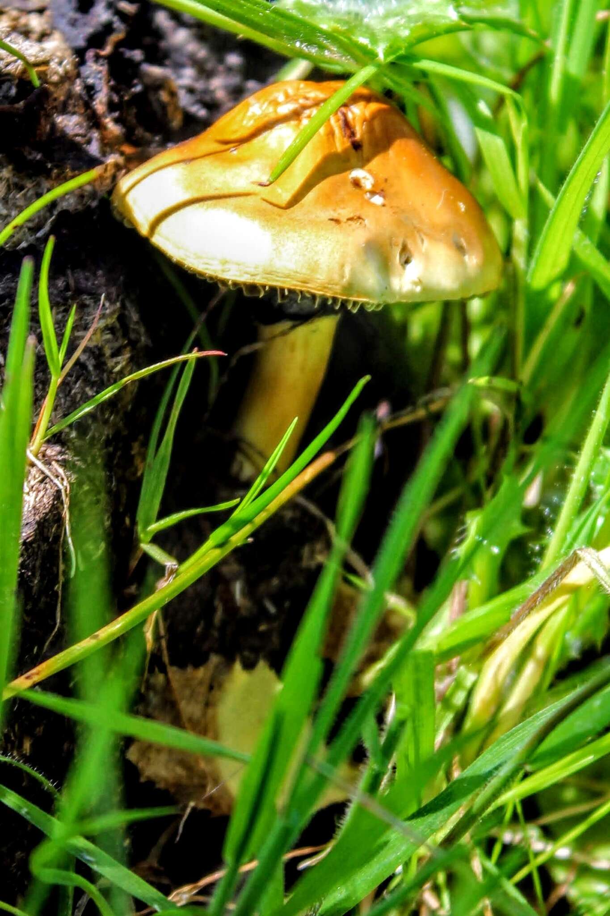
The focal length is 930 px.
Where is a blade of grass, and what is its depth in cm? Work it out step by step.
Position in the image: (132, 724)
Opposite edges: (20, 693), (247, 759)
Apparent size = √((247 - 20)² + (759 - 693)²) = 236 px
Actual size ≈ 2.5 cm
Distance from the camera = focal length × actual size / apparent size = 930 × 2.5 / 236 = 9.9 cm
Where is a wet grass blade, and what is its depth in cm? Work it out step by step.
Position in the image: (294, 681)
Opposite edges: (221, 909), (371, 421)
Apparent size = √((371 - 221)² + (909 - 421)²) = 511 px
Actual size ≈ 5.0 cm
Distance from the camera = focal length × actual size / apparent size = 930 × 5.0 / 511 = 9.1 cm
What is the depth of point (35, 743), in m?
0.137
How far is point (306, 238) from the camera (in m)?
0.143
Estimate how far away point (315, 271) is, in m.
0.142
